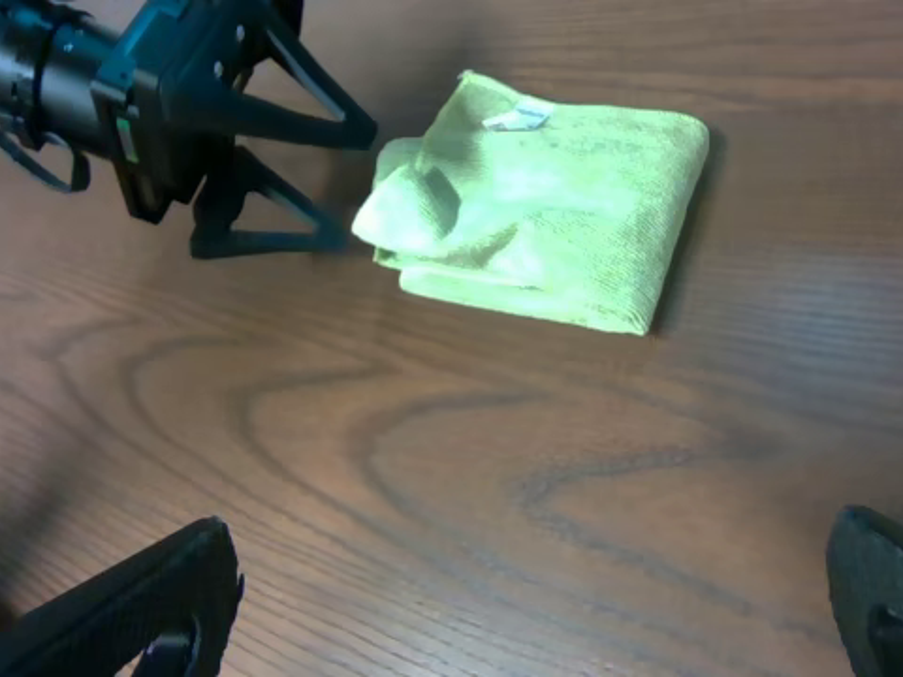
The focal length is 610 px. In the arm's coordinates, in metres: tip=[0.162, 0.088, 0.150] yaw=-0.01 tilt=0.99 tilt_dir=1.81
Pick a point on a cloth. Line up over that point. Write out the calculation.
Cloth: pixel (552, 179)
Where the gripper would land: (667, 632)
Offset right in the image ≈ -0.025 m
Offset up in the image ≈ 0.189 m
Image right, in the arm's axes = (cos(yaw), sin(yaw)) = (cos(-0.01), sin(-0.01)) = (1.000, -0.010)
Image up, in the arm's axes = (-sin(yaw), cos(yaw)) = (0.010, 1.000)
Move = offset right · image right + offset up · image up = -0.025 · (1.000, -0.010) + 0.189 · (0.010, 1.000) = (-0.023, 0.189) m
Target = tip + move = (0.162, 0.088) + (-0.023, 0.189) = (0.139, 0.277) m
Length of the move = √((-0.023)² + 0.189²) = 0.190 m
Lined up before the move (within 0.02 m)? 0.190 ≥ 0.02, so no
